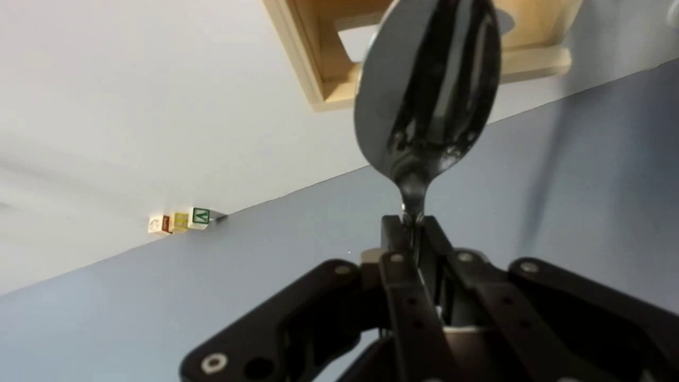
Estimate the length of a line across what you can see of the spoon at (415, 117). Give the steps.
Physical size: about 5.0 cm
Opposite edges: (355, 98), (477, 138)
Size in the image = sqrt((477 - 355)^2 + (138 - 98)^2) = 128 px
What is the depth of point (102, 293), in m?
0.872
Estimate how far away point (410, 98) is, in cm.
14.3
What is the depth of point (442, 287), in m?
0.130
